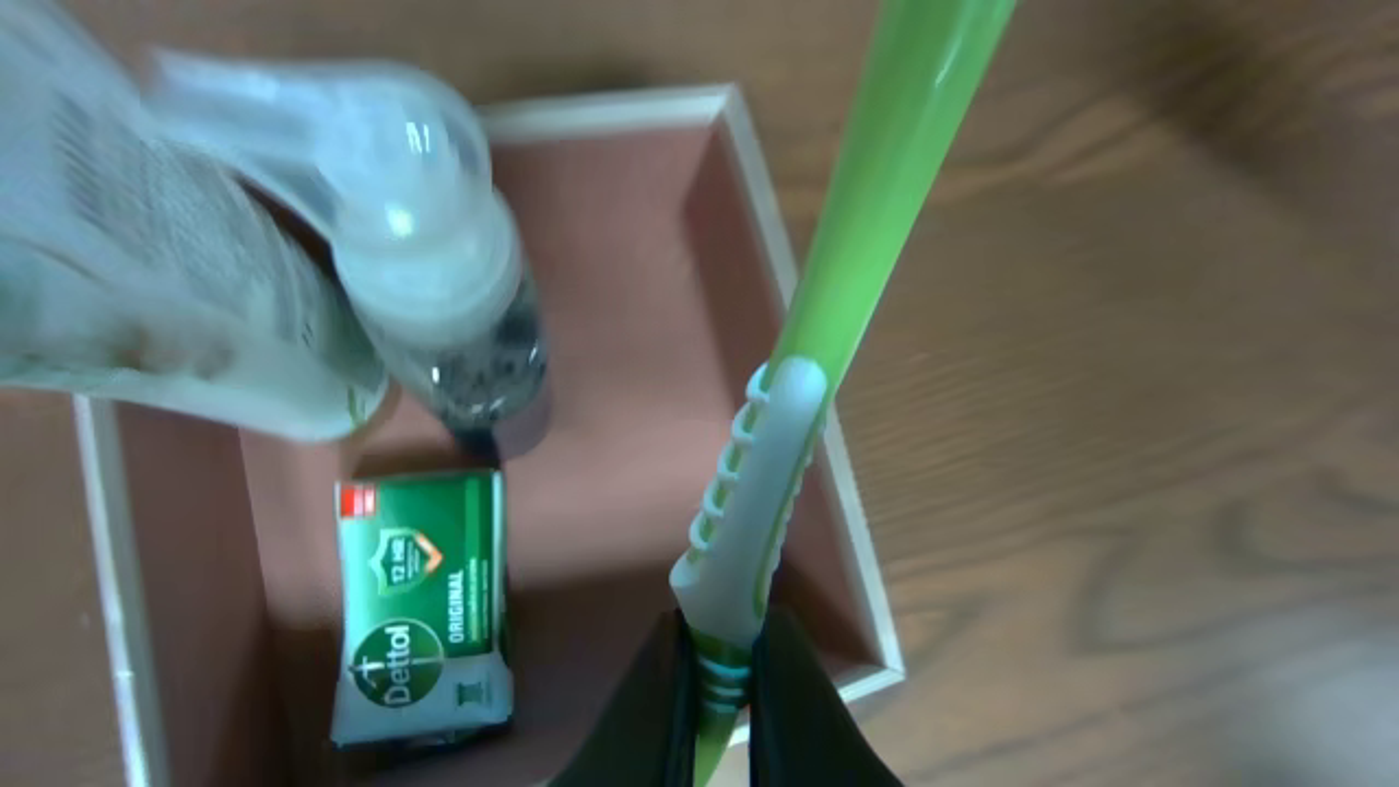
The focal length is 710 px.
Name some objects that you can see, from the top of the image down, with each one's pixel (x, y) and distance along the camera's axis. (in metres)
1. white plastic bottle: [388, 162], 0.126 m
2. brown storage box: [656, 245], 0.307 m
3. white plastic bottle: [134, 267], 0.114 m
4. green soap packet: [422, 558], 0.237 m

